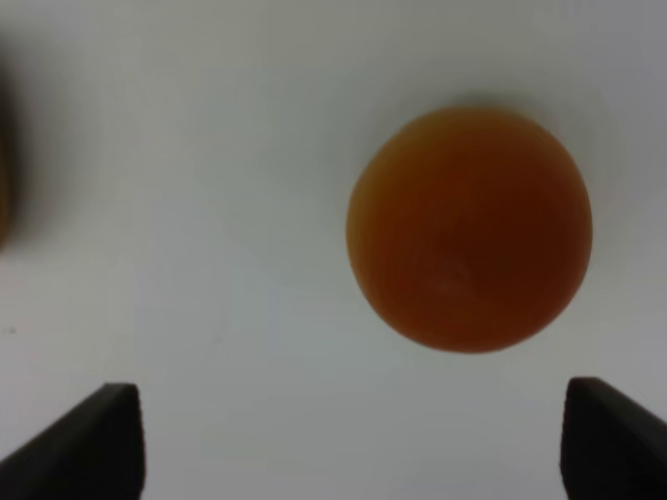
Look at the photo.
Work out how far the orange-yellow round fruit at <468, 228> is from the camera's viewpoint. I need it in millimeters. 163 millimeters.
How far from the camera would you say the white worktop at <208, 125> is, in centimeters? 20.4 centimeters.
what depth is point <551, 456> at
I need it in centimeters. 23.2 centimeters.
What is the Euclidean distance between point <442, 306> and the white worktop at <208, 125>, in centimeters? 9.6 centimeters.
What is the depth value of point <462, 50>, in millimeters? 191 millimeters.
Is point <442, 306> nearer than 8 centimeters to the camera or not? No.
